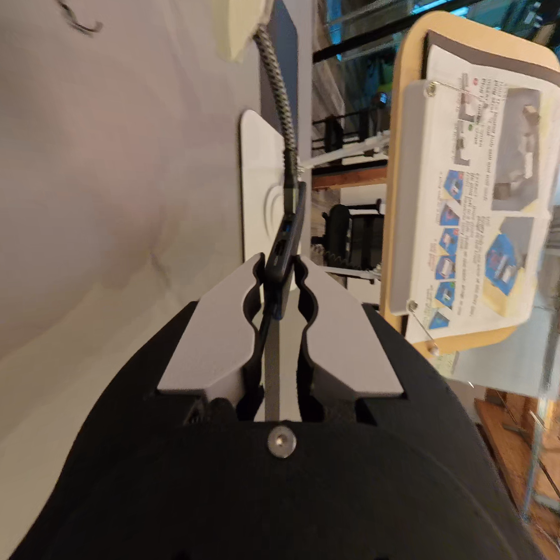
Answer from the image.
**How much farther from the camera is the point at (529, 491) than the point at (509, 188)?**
~318.1 cm

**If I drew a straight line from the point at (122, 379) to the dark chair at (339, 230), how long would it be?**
~172.7 cm

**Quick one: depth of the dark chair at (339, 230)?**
~168.2 cm

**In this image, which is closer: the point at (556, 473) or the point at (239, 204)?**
the point at (239, 204)

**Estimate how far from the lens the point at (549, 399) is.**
~328.9 cm

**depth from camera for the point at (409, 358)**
~7.3 cm

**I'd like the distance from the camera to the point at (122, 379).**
~6.5 cm

